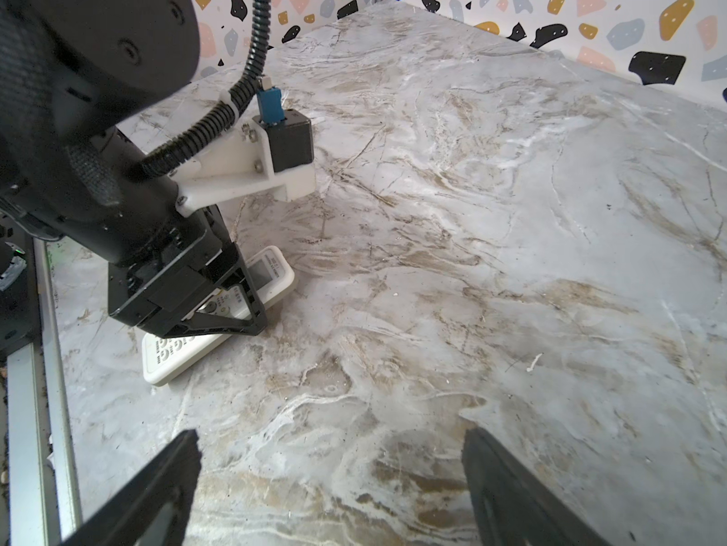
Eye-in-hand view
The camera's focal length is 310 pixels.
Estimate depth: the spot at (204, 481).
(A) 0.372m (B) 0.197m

B

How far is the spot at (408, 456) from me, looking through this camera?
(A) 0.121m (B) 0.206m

B

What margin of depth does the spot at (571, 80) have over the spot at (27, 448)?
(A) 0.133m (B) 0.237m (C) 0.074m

B

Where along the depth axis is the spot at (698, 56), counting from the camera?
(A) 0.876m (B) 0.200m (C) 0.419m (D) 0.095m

C

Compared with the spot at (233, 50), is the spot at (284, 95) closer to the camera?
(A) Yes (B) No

A

